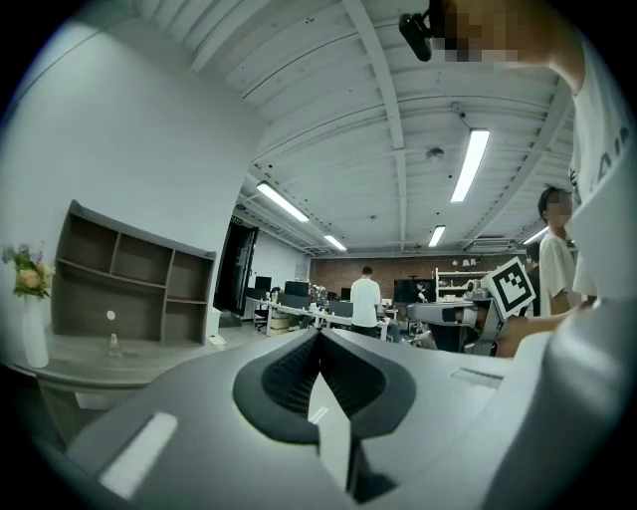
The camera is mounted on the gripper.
- Okay, pixel [289, 309] versus pixel [436, 274]: which one's closer to the camera?
A: pixel [289, 309] B: pixel [436, 274]
- A
- Which is farther out, pixel [258, 179] or pixel [357, 121]?
A: pixel [357, 121] B: pixel [258, 179]
- B
- If you measured from the camera, would pixel [235, 304] or pixel [368, 181] be closer?
A: pixel [368, 181] B: pixel [235, 304]
- A
- For the log: distance between pixel [436, 274] and pixel [235, 304]?
A: 2.48 m B: 11.87 m C: 25.96 m D: 5.43 m
- D
- How far does pixel [365, 255] lie from the point of view of this shot?
A: 10.06 m B: 5.06 m C: 2.55 m D: 1.28 m
- B
- how far is pixel [258, 179] from pixel [289, 309] in real life
A: 0.61 m B: 0.97 m C: 2.41 m D: 1.52 m
- C
